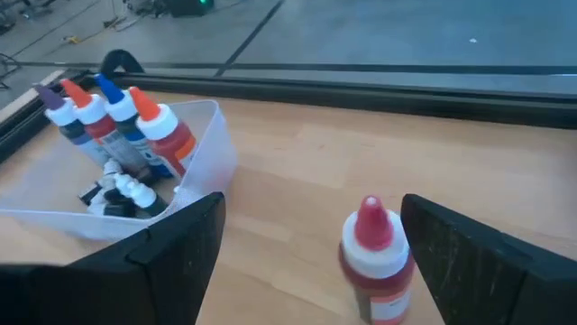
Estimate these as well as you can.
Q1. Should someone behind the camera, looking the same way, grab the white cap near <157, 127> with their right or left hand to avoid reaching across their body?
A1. left

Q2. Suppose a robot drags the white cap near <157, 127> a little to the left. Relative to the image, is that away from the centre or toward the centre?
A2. away from the centre

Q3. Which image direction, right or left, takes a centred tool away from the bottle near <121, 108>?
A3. right

